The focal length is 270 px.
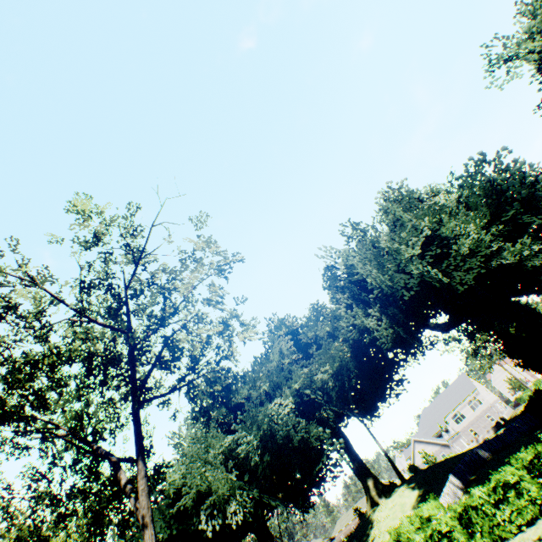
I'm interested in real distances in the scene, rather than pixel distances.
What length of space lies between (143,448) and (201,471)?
1927 cm

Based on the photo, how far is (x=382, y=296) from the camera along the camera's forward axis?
2527 centimetres

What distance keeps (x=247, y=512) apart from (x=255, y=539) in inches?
2338

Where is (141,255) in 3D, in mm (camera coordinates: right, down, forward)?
(-6973, -846, 14633)

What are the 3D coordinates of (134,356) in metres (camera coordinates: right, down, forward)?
(-7.38, 4.64, 14.63)

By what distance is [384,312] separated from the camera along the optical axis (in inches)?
1030

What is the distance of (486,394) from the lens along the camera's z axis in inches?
2500

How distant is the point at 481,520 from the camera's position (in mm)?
13398

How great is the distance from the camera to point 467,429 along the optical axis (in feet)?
201

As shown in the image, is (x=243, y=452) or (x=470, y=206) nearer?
(x=470, y=206)

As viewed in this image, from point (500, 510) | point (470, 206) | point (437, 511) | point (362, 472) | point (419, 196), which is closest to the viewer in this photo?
point (500, 510)

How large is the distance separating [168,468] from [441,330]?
3261cm

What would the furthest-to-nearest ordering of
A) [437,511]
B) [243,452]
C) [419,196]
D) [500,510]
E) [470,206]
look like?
[419,196] → [243,452] → [470,206] → [437,511] → [500,510]

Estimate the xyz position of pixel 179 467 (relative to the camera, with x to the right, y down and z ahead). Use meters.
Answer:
(-10.18, 21.71, 30.02)

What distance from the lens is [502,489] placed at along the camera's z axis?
13109 millimetres

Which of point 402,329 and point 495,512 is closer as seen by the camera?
point 495,512

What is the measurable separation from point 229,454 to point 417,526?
18099 mm

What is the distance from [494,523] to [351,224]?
95.2 feet

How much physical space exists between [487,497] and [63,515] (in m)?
20.9

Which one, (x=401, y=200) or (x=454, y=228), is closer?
(x=454, y=228)

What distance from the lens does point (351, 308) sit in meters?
29.7

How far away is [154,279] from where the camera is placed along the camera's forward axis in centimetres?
1597

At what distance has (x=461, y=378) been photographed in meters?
66.8
